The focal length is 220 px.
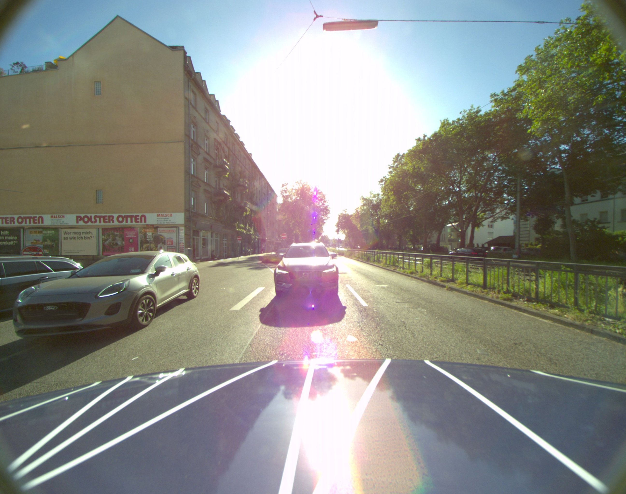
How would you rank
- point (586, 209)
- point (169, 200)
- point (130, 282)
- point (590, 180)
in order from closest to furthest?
point (130, 282) → point (169, 200) → point (590, 180) → point (586, 209)

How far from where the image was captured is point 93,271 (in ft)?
16.3

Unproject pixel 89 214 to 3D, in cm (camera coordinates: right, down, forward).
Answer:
(-2107, -333, 2065)

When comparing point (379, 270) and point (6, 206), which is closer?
point (379, 270)

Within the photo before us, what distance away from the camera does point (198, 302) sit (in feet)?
22.6

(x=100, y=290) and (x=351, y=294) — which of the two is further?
(x=351, y=294)

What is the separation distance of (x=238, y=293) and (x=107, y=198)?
21561 mm

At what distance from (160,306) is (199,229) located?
63.0 feet

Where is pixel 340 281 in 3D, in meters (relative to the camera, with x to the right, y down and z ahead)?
(1.20, 1.44, 10.06)

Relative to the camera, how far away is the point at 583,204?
3378 cm

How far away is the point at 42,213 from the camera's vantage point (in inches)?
832

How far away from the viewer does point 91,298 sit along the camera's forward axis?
12.3 feet

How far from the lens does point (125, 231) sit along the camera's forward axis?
20148 millimetres

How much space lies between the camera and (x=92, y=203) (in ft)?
67.4

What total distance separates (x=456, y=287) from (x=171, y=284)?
8557 millimetres

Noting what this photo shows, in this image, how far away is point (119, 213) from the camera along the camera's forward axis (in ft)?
66.7

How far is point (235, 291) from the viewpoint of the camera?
8346mm

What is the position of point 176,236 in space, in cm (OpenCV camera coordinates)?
(-1229, -113, 1963)

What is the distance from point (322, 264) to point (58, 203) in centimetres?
2880

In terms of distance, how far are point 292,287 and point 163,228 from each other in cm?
1918

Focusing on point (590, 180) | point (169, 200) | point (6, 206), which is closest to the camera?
point (169, 200)

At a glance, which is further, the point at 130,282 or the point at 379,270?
the point at 379,270

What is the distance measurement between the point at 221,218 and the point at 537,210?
36.9 m
